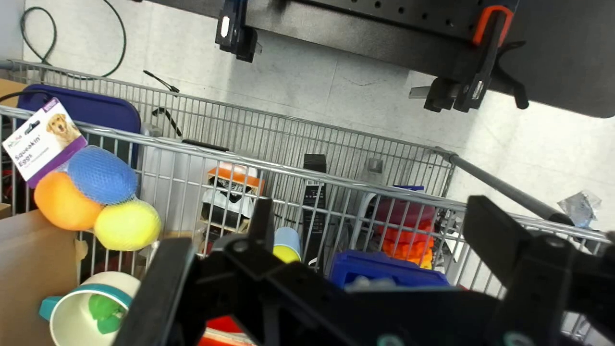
The depth at pixel (274,142) is 116 cm.
In this image, the depth of pixel (416,101) is roughly 115 cm.
Pixel (455,189) sits 120 cm from the camera.
Pixel (404,113) and pixel (142,193) are 83 cm apart.
Between pixel (142,193) and pixel (28,33), the lens is nearest to pixel (142,193).
